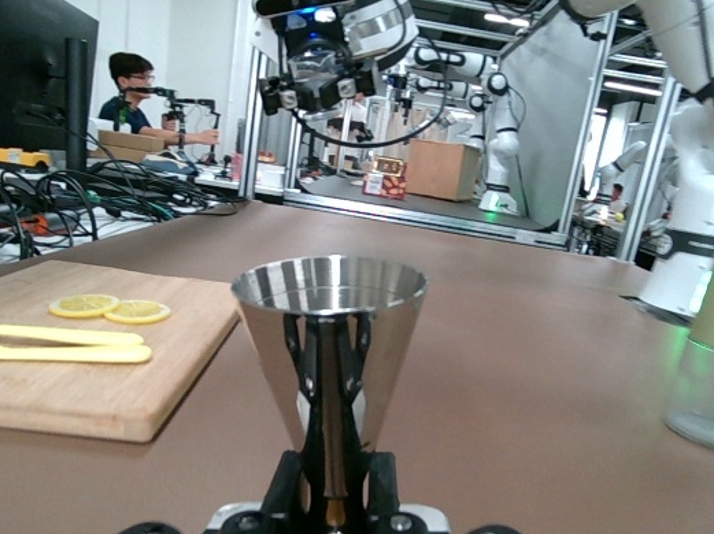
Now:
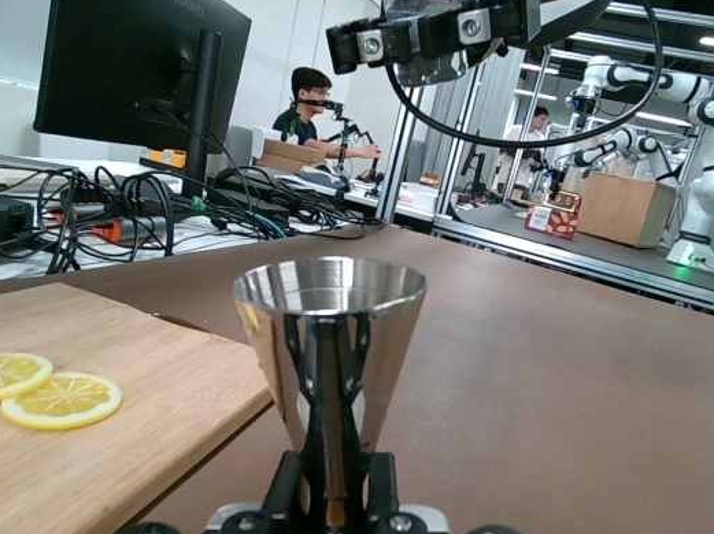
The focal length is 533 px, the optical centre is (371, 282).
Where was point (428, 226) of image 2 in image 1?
[279, 200]
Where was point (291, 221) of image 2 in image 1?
[170, 204]
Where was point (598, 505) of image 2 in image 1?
[446, 333]
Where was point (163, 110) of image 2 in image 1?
[37, 113]
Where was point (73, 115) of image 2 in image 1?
out of view
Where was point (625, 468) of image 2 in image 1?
[458, 319]
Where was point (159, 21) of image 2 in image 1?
[26, 31]
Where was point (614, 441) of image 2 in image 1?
[451, 309]
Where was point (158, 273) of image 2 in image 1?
[104, 251]
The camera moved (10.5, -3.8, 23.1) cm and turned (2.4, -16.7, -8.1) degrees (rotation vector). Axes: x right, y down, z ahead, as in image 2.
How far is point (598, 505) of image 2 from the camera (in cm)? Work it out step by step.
Match in image 1: (446, 333)
Lens distortion: small
Without the rotation = (446, 333) rotated by (-2.4, 16.7, 8.1) degrees = (606, 384)
Shift in y = 384 - 505 = -121 px
Pixels from centre = 384 - 282 = 102 px
Depth = (focal length * move down - pixels from centre * move ahead) / shift = (533 * (-3.8) - 102 * 23.1) / (-121) = (-2025.4 - 2356.2) / (-121) = -4381.6 / (-121) = 36.2 cm
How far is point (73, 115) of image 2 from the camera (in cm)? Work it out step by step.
Match in image 1: out of view, so can't triangulate
Depth by eye ≈ 82.4 cm
